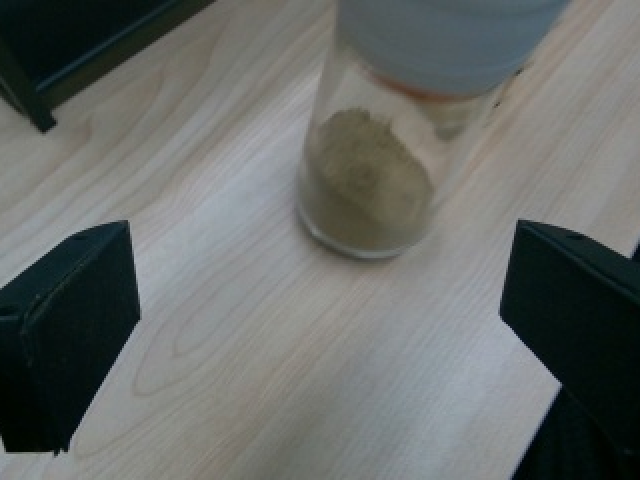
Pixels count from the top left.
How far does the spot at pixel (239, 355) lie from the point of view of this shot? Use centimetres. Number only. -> 21.2
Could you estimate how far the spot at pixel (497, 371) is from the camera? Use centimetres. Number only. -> 22.5
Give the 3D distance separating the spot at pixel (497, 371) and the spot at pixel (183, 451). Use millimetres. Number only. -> 157
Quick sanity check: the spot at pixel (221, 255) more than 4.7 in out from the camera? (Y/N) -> Y
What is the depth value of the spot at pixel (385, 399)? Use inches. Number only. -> 8.4
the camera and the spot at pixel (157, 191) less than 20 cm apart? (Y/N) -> N
